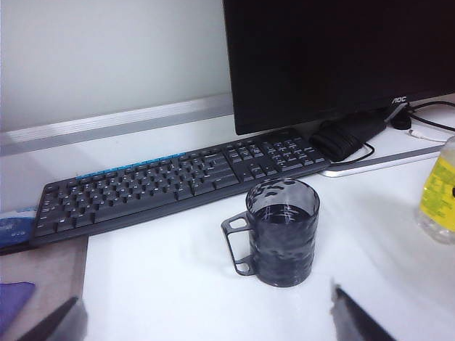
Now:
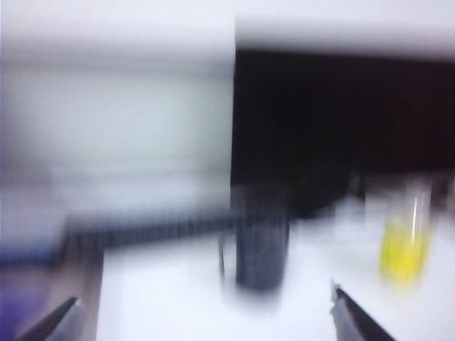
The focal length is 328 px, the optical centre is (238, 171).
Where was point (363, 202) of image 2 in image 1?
[407, 133]
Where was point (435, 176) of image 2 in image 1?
out of view
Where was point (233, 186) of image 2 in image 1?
[239, 132]
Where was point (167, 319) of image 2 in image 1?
[162, 326]
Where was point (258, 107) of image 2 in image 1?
[264, 17]
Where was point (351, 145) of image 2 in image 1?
[397, 61]
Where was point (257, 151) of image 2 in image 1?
[267, 83]
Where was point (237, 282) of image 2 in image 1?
[251, 265]
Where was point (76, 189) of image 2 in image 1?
[47, 151]
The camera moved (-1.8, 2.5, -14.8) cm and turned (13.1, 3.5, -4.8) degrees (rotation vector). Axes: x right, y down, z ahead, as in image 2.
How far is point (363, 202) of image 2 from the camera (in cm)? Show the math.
Match in image 1: (407, 133)
Lens distortion: small
Corrected for the turn = (407, 133) rotated by (-13.1, -3.5, 4.8) degrees = (382, 221)
Shift in x = 382 - 363 = 19 px
Pixels from centre = 382 - 238 = 144 px
Depth = (focal length · move right - pixels from centre · move ahead) / shift = (328 · (-1.8) - 144 · (-14.8)) / 19 = (-590.4 - (-2131.2)) / 19 = 1540.8 / 19 = 81.1 cm
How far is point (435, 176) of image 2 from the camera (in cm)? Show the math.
Match in image 1: out of view, so can't triangulate
Depth ≈ 77.0 cm
